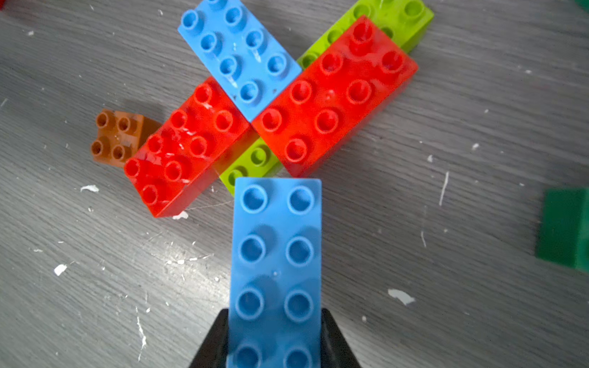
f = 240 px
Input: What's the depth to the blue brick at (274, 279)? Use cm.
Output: Approx. 7.8 centimetres
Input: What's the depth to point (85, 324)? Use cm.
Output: Approx. 16.0 centimetres
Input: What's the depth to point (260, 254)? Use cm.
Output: Approx. 8.0 centimetres
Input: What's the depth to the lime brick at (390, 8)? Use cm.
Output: Approx. 11.2 centimetres
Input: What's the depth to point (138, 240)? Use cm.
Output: Approx. 15.6 centimetres
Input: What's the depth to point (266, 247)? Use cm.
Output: Approx. 8.0 centimetres
